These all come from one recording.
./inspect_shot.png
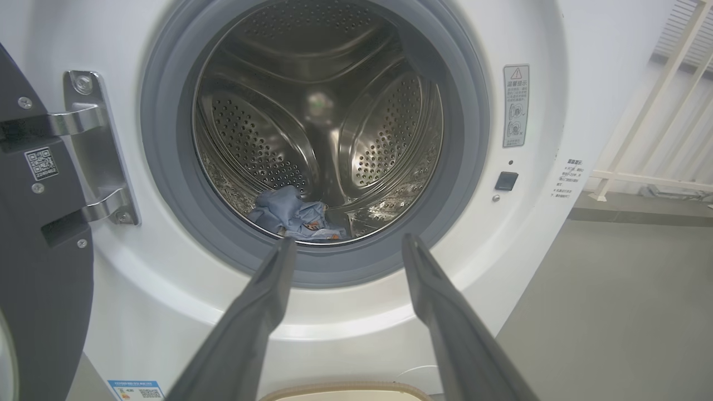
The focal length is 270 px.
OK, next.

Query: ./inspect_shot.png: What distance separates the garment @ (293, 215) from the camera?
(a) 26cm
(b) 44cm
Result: b
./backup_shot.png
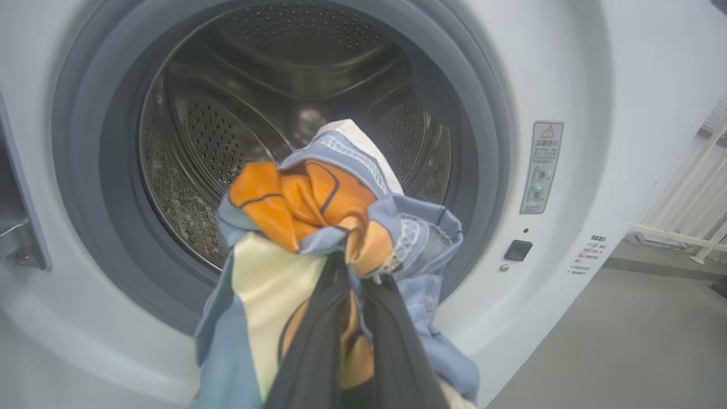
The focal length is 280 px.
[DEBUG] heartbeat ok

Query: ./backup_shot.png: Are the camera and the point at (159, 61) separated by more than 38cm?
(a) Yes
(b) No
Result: b
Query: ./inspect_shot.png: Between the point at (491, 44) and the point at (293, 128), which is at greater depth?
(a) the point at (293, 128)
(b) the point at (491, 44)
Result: a
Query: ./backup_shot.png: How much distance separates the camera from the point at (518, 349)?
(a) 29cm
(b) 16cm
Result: a
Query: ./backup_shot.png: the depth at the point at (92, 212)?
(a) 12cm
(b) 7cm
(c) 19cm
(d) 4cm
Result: c
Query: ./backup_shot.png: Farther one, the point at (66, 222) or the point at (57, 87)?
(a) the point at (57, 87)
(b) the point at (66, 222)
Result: b
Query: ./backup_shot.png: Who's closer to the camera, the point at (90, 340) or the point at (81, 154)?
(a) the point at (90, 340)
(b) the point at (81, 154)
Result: b
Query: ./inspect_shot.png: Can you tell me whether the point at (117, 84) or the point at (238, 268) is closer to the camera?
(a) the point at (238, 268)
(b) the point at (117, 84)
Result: b
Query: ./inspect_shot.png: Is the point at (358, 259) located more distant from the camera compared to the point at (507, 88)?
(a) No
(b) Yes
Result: b
